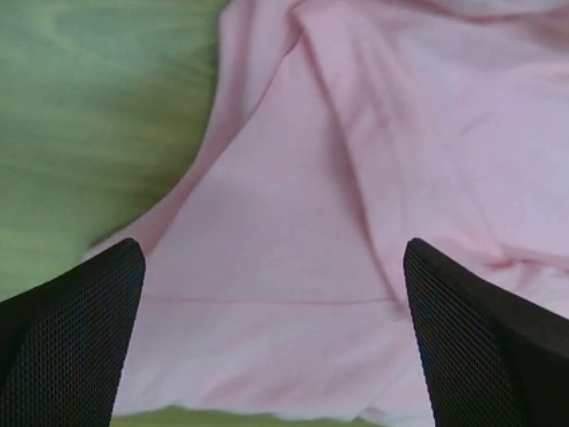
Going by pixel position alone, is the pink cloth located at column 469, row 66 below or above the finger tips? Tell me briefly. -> In the camera image, the pink cloth located at column 469, row 66 is above the finger tips.
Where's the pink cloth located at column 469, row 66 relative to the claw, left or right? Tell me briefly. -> Right, as far as I can tell.
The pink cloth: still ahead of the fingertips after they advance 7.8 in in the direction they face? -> No.
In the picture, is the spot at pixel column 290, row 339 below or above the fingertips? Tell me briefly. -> The spot at pixel column 290, row 339 appears below the fingertips in the picture.
